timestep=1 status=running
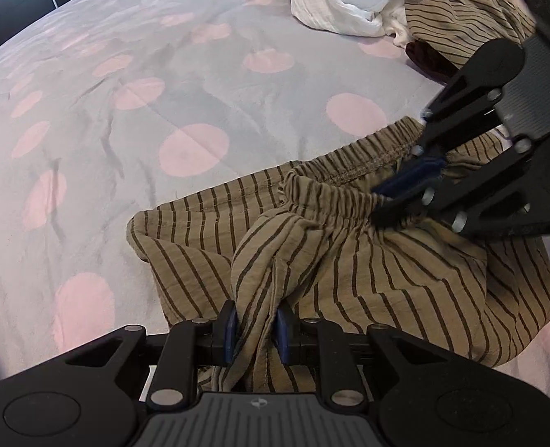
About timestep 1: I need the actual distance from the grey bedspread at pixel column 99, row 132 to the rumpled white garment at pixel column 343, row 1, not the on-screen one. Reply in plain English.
About 373 mm.
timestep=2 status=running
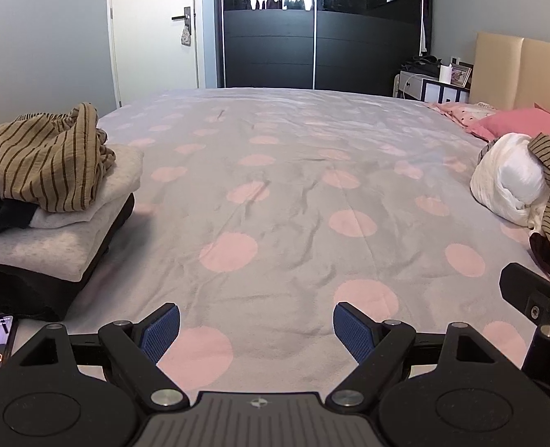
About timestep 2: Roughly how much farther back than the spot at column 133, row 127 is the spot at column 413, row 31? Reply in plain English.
It's 1075 mm deeper.
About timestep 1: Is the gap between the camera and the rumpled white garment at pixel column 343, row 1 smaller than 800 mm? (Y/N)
Y
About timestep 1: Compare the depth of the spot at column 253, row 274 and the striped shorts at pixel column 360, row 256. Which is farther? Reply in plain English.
Looks like the striped shorts at pixel column 360, row 256.
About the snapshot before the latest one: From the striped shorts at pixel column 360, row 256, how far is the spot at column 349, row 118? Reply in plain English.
Roughly 172 mm.
